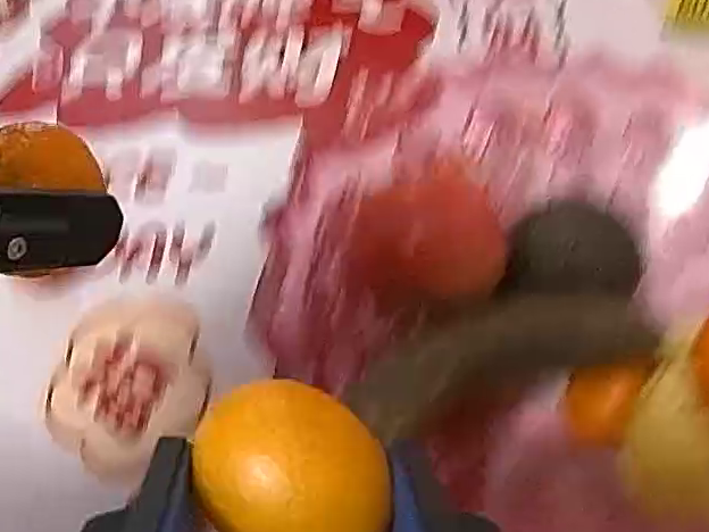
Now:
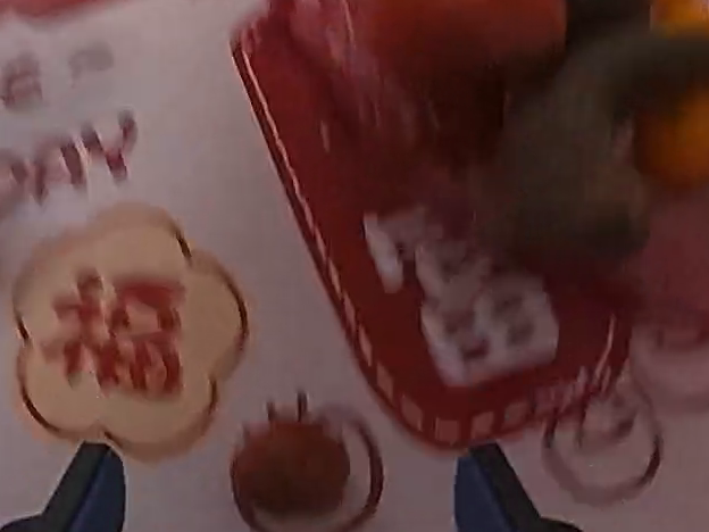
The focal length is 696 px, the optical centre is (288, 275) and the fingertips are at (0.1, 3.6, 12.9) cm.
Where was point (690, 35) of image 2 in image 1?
[641, 316]
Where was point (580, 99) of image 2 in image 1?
[448, 354]
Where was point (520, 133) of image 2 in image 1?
[389, 359]
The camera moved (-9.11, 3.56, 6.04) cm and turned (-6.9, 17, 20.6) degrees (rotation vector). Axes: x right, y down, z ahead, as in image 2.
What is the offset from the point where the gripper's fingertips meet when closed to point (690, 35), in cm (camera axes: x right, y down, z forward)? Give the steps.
In image 1: (641, 316)
Lens distortion: too large to triangulate
Depth by eye ≈ 18.7 cm
Right of the camera ≈ 12.9 cm
Down from the camera ≈ -7.7 cm
Offset = (right, down, depth) - fingertips = (12.9, -7.7, 18.7) - (0.1, 3.6, 12.9) = (12.8, -11.3, 5.8) cm
Would the fingertips close on that exact spot? no
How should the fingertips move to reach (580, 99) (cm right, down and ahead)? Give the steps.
In image 1: (448, 354)
Lens distortion: large, but it has little effect on this depth
Without the rotation = (448, 354) rotated by (6.9, -17, -20.6) degrees = (245, 247)
Shift in x = 245 - 580 = -335 px
Pixels from centre = 245 - 288 = -43 px
Depth = (focal length × move right - pixels from centre × move ahead) / shift = (696 × (-9.11) - (-43) × 6.04) / (-335) = (-6340.56 - (-259.72)) / (-335) = -6080.84 / (-335) = 18.2 cm
Right of the camera ≈ 8.3 cm
Down from the camera ≈ -5.0 cm
Offset = (right, down, depth) - fingertips = (8.3, -5.0, 18.2) - (0.1, 3.6, 12.9) = (8.2, -8.6, 5.3) cm
Would the fingertips close on that exact spot? no
